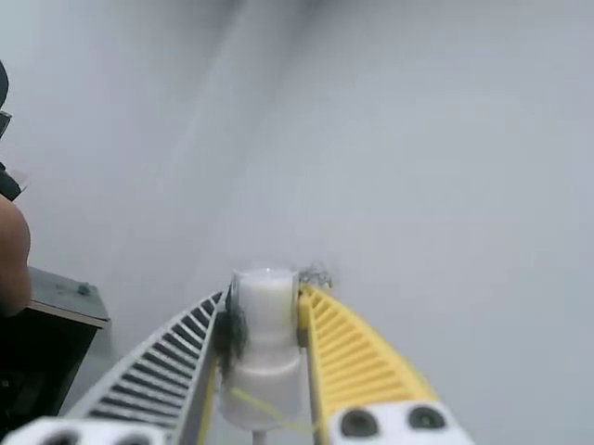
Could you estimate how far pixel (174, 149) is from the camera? Around 136 centimetres
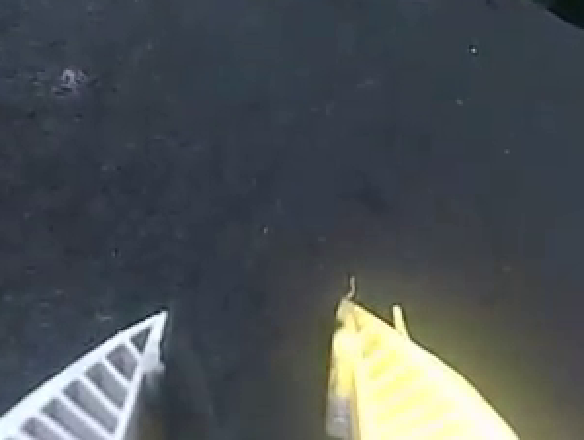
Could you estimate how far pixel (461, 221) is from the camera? Around 36 centimetres
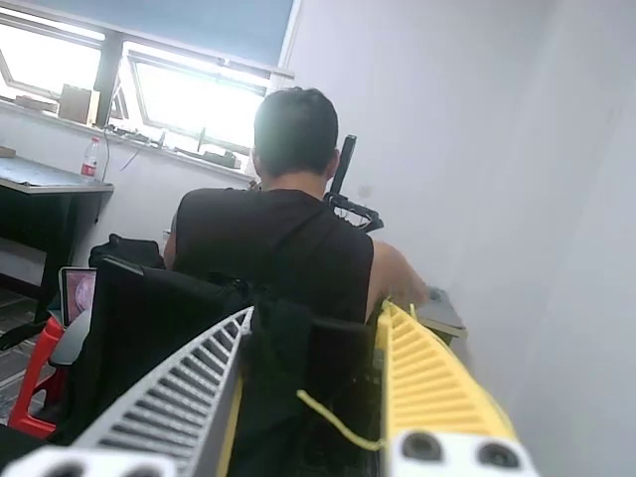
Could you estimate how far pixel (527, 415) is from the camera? Around 153 centimetres
